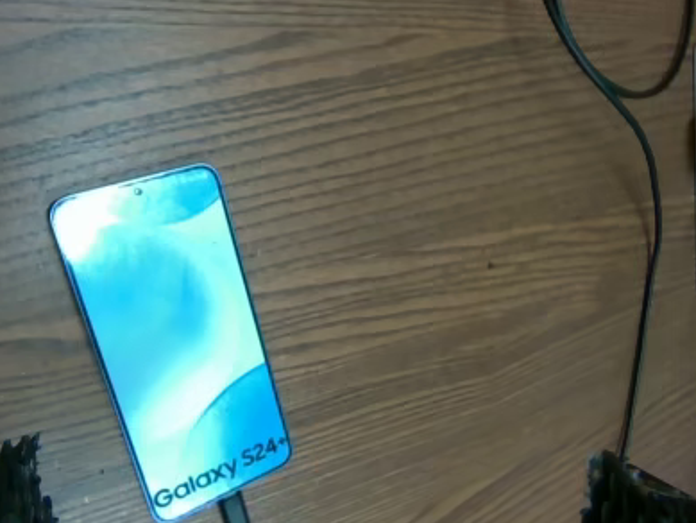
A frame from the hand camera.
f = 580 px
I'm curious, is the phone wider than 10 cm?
no

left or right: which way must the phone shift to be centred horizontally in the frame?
right

